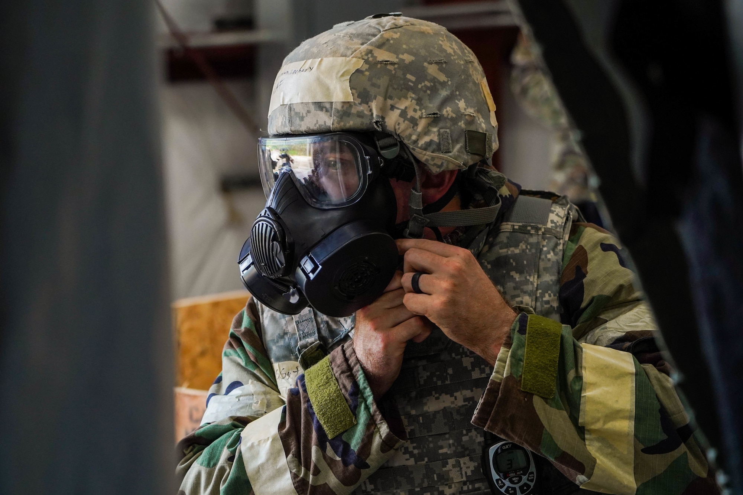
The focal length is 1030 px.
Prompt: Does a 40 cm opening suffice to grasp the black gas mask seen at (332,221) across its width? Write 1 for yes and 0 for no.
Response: 1

